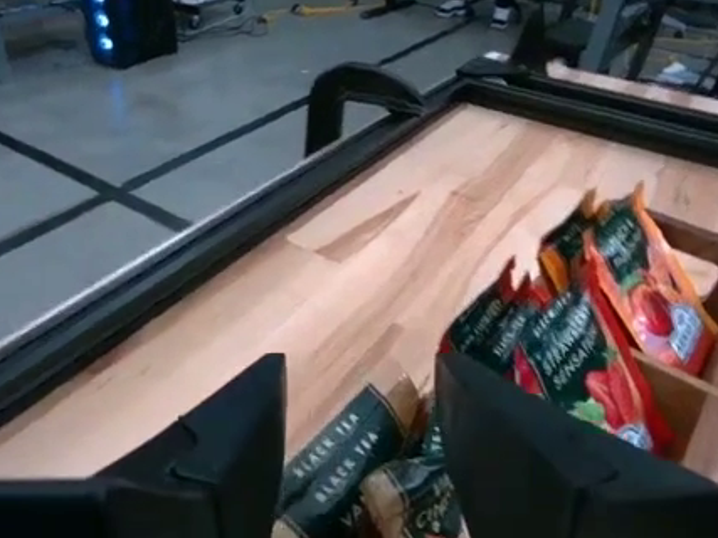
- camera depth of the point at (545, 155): 45 cm
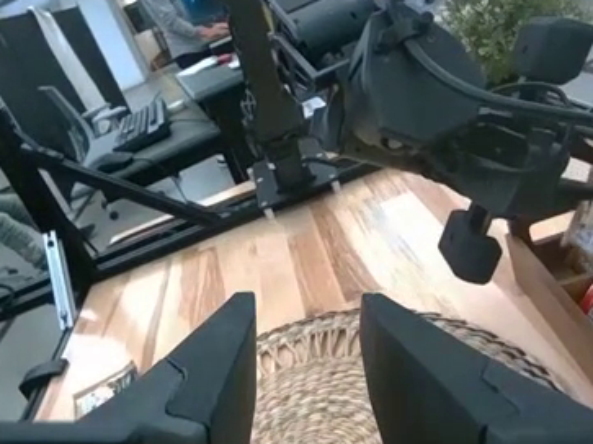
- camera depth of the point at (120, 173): 111 cm
